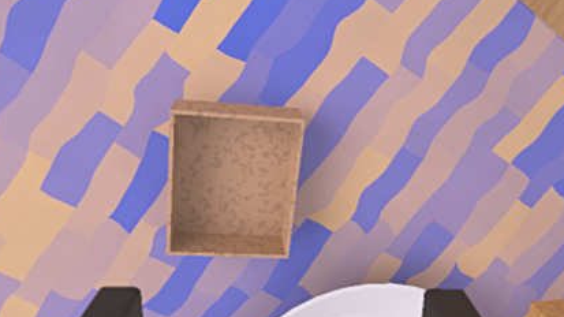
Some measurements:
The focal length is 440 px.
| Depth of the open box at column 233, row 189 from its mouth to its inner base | 0.8 inches |
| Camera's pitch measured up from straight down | 22° |
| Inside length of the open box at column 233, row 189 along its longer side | 3.0 inches |
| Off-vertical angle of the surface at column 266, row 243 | 0° |
